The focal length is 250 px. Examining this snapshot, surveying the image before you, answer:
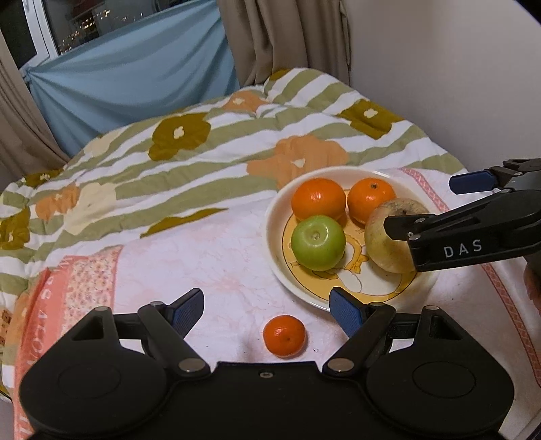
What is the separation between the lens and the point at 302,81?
91.7 centimetres

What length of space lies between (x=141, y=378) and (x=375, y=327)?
0.079 m

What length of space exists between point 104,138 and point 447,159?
4.494ft

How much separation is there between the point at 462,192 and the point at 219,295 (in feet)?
0.894

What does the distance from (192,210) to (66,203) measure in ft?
1.908

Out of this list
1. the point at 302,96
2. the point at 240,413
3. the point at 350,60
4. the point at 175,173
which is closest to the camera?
the point at 240,413

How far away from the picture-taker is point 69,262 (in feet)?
1.126

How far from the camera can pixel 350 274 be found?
9.76 inches

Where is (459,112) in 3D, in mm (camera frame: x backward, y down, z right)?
(-642, -455, 708)

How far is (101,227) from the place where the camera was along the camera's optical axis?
2.157ft

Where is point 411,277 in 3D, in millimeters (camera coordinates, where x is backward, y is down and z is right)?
(-228, 43, 149)

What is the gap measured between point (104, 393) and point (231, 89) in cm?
152.9

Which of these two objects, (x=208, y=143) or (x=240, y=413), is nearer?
(x=240, y=413)

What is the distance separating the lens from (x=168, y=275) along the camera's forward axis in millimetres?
288

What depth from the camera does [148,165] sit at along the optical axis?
2.565 feet

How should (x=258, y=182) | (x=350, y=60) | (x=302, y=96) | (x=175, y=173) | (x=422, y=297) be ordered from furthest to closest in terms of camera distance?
(x=350, y=60), (x=302, y=96), (x=175, y=173), (x=258, y=182), (x=422, y=297)

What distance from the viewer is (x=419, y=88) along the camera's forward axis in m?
0.777

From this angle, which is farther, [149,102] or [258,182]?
[149,102]

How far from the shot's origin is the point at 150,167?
77.6 cm

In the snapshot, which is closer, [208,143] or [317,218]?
[317,218]

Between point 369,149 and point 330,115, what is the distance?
19.6 cm

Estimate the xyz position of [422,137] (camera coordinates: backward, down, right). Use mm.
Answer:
(-599, -289, 457)

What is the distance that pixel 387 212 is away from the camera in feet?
0.694
